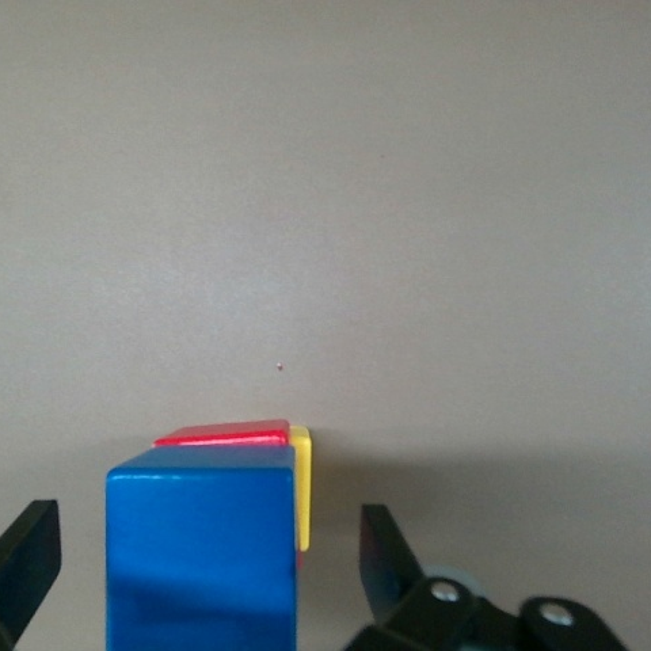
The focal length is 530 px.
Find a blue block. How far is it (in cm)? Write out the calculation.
Location: (200, 516)
Endpoints: (106, 548), (294, 548)
Size in pixels = 294 - 106 = 188 px
Physical size ≈ 5.0 cm
Depth = focal length * physical size / size in pixels = 530 * 5.0 / 188 = 14.1 cm
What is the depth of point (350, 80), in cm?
29.8
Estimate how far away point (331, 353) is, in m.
0.285
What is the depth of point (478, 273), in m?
0.281
